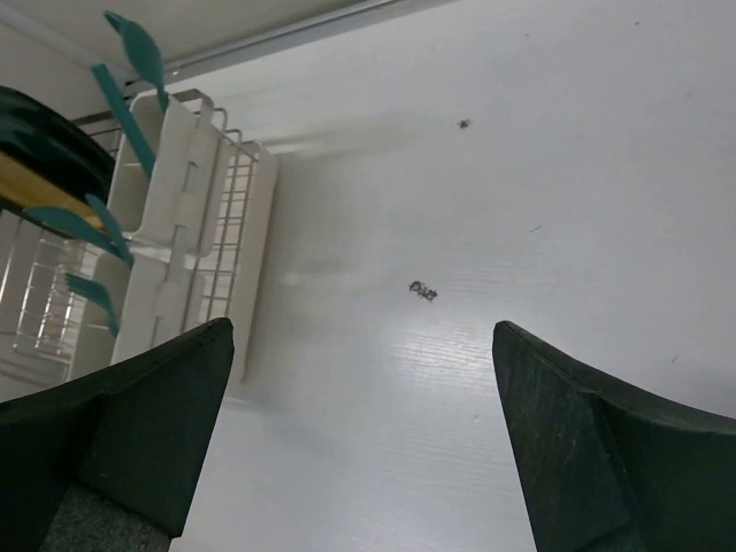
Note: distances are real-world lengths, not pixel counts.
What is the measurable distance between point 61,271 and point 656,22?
784mm

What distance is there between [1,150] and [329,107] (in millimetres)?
333

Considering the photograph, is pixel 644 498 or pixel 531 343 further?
pixel 531 343

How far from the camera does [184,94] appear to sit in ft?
1.414

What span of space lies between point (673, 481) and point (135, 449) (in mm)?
94

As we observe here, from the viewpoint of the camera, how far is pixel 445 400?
0.394m

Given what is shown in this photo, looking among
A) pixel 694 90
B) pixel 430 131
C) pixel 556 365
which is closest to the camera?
pixel 556 365

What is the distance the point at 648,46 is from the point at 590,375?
1.273ft

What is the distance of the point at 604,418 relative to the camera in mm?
76

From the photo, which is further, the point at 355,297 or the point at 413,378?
the point at 355,297

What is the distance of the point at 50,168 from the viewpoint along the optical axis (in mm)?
463

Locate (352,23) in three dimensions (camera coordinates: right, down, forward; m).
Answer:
(-0.031, -0.300, 0.540)

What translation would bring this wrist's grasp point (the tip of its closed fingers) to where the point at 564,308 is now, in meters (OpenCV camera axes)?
(0.156, 0.010, 0.213)

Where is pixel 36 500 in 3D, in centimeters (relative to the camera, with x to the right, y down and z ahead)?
(-5.0, 3.3, 6.6)

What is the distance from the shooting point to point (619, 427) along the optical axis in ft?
0.232

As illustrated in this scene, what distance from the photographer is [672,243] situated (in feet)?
1.097

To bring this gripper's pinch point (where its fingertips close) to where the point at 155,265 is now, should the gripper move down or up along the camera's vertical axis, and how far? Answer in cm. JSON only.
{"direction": "up", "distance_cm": 2.6}

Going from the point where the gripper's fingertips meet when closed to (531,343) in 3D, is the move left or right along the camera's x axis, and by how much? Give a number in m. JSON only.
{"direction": "right", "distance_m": 0.046}

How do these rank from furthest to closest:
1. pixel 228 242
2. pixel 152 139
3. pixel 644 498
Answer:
pixel 228 242 > pixel 152 139 > pixel 644 498

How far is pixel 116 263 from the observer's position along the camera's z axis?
378 millimetres

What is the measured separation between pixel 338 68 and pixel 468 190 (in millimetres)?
238

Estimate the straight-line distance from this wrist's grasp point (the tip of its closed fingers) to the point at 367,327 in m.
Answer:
0.299

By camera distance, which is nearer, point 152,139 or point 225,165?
point 152,139

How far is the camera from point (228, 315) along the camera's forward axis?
0.469 metres

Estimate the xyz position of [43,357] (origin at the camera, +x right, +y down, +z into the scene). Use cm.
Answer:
(-47.4, 11.9, 63.0)

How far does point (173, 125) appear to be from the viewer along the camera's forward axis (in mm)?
381

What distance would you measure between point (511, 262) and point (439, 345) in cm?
9.6
